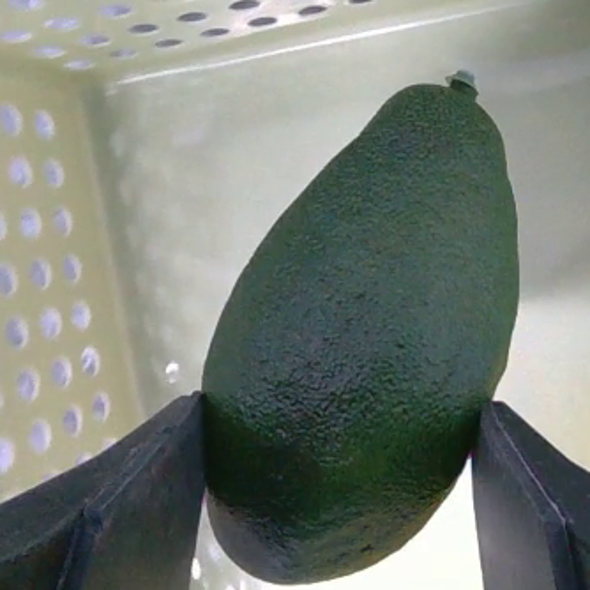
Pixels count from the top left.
Operator: would the avocado at (368, 317) be more than 10 centimeters across
A. Yes B. No
Robot: B
Operator: Tell me: the avocado at (368, 317) or the pale green basket, which is nearer the camera?
A. the avocado B. the pale green basket
Robot: A
Operator: How much length does the avocado at (368, 317) have?
A. 9.9 centimeters B. 6.8 centimeters
Robot: A
